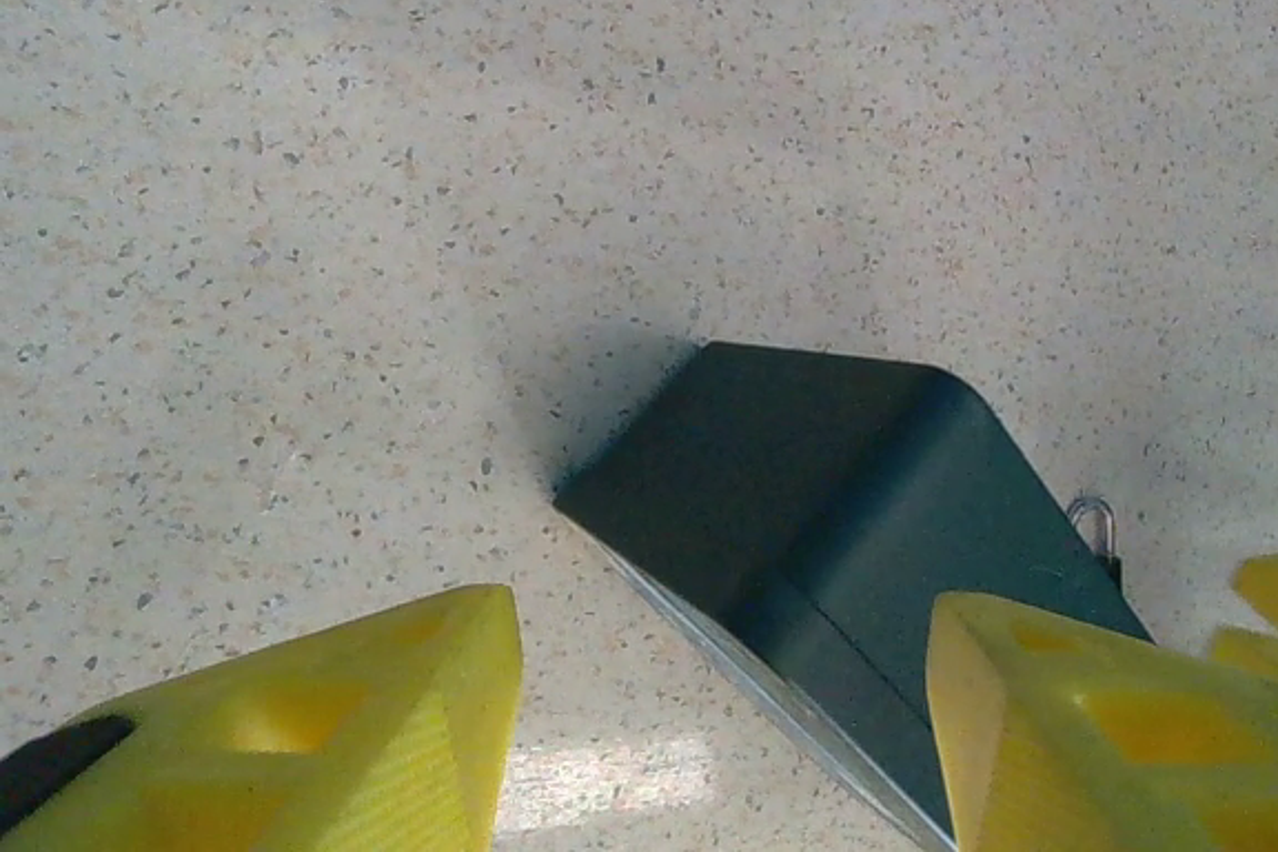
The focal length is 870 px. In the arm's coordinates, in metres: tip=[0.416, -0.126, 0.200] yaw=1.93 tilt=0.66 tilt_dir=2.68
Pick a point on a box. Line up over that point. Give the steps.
Box: pixel (844, 542)
Where the gripper would land: (413, 413)
Gap right in the picture ≈ 0.068 m
Gap up in the picture ≈ -0.017 m
Picture right, in the arm's axes = (cos(yaw), sin(yaw)) = (cos(1.93), sin(1.93)) = (-0.352, 0.936)
Picture up, in the arm's axes = (-sin(yaw), cos(yaw)) = (-0.936, -0.352)
Move = gap right × picture right + gap up × picture up = 0.068 × (-0.352, 0.936) + (-0.017) × (-0.936, -0.352) = (-0.008, 0.070) m
Target = tip + move = (0.416, -0.126) + (-0.008, 0.070) = (0.408, -0.056) m
Distance to move = √((-0.008)² + 0.070²) = 0.070 m
Already lined up (within 0.02 m)? 0.070 ≥ 0.02, so no
